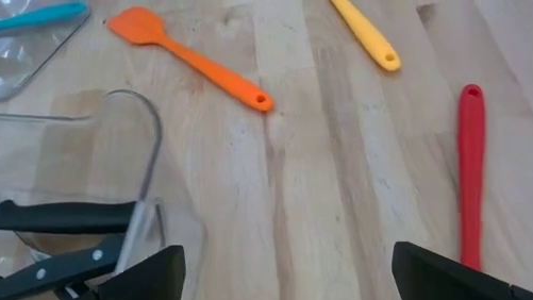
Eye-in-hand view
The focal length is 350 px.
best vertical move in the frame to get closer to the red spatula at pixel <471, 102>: up
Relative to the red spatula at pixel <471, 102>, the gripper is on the left.
